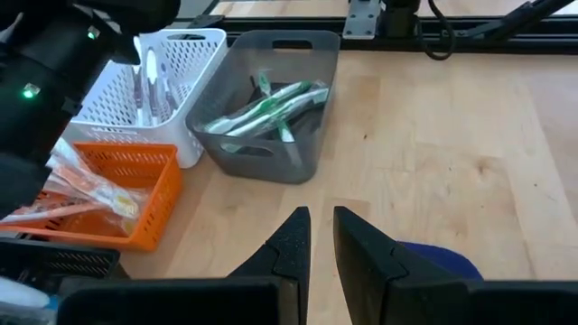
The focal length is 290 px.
Which way should I jog the tool to line it up with the white basket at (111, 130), left or right? left
Estimate depth: the orange bin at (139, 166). [m] Just the number. 0.345
which way to nudge the arm for the orange bin, left or right left
Estimate the camera's range to the white basket. [m] Just the number. 0.311
